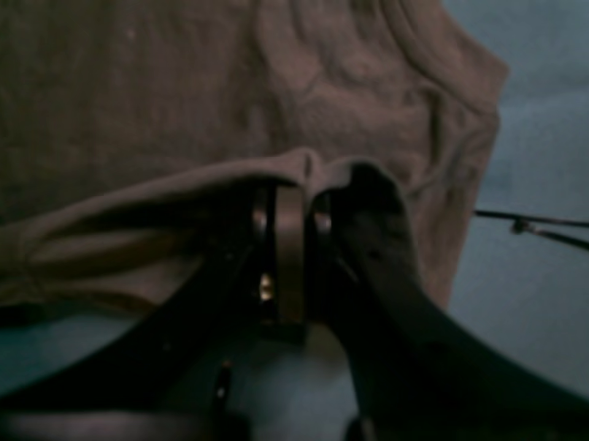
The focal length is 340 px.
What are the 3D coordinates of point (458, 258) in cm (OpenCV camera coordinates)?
(7.5, 1.8, 15.3)

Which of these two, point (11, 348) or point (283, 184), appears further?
point (11, 348)

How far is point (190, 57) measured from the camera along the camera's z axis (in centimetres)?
15.0

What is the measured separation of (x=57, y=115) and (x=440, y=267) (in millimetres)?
188

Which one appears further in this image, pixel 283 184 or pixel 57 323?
pixel 57 323

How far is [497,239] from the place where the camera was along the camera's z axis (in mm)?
155

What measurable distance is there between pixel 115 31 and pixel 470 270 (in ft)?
0.65

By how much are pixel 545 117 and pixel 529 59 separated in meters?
0.03

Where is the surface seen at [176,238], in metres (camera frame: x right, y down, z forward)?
(-0.048, 0.007, 0.137)

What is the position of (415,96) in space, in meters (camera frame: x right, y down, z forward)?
(0.052, -0.053, 0.143)

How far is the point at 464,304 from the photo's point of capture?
0.513 ft

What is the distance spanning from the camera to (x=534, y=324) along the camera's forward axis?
150 mm

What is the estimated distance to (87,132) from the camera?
6.04 inches

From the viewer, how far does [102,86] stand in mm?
153

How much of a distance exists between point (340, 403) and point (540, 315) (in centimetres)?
10.3

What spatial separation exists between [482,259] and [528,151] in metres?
0.06

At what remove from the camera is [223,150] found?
14.9 centimetres

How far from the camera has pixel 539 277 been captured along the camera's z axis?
15.1 centimetres

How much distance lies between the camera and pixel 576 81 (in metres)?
0.15

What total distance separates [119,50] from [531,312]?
0.726 feet
